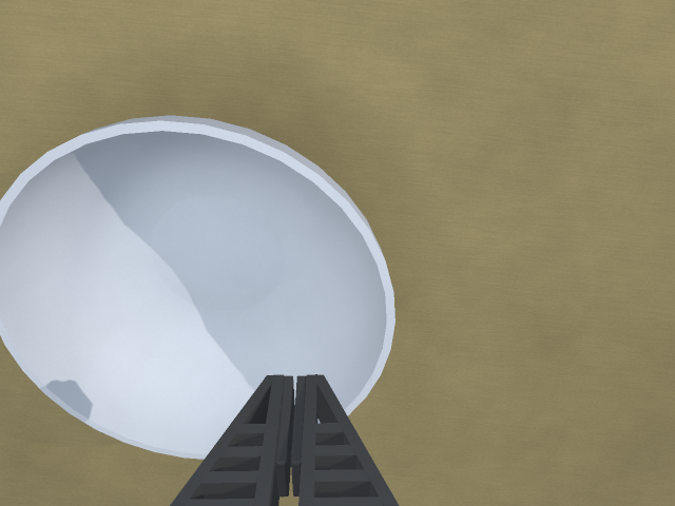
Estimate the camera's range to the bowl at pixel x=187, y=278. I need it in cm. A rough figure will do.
25 cm from the camera.
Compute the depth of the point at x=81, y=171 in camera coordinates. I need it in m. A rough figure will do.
Around 0.20 m.
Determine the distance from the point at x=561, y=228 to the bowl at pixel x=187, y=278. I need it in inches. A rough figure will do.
About 6 in.
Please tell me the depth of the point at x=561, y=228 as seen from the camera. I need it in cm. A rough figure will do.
Its depth is about 23 cm.
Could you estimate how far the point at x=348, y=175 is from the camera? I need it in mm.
Somewhere near 225 mm.
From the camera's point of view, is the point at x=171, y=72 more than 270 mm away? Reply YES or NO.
NO
